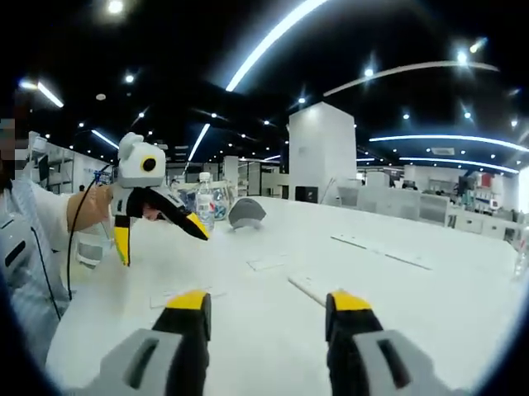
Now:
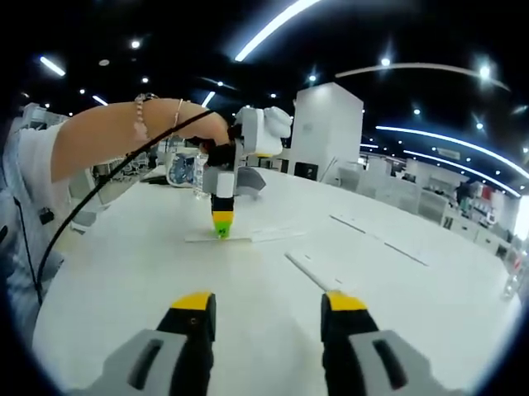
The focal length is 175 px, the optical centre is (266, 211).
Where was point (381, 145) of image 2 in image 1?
[377, 157]
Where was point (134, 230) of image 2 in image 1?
[142, 264]
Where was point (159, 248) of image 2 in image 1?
[167, 280]
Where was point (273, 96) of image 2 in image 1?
[266, 123]
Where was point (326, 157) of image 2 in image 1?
[325, 178]
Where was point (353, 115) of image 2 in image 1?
[345, 131]
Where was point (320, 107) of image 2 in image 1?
[313, 128]
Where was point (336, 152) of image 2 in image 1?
[334, 171]
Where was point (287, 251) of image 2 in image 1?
[288, 275]
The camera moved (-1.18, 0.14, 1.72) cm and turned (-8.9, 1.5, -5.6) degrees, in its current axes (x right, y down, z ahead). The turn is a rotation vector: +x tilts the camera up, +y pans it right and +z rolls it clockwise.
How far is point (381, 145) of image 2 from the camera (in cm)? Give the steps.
In image 1: (377, 157)
Lens distortion: too large to triangulate
Depth ≈ 450.6 cm
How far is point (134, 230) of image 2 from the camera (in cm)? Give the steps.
In image 1: (142, 264)
Lens distortion: too large to triangulate
Depth ≈ 23.8 cm
